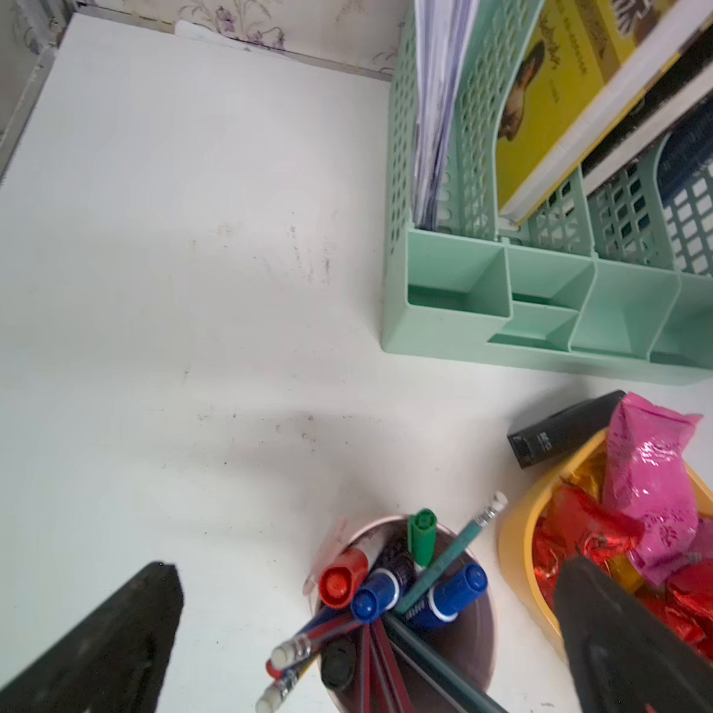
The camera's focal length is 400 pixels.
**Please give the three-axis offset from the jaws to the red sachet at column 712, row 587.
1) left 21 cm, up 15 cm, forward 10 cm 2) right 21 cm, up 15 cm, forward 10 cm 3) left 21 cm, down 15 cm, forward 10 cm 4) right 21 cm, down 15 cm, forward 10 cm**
4) right 21 cm, down 15 cm, forward 10 cm

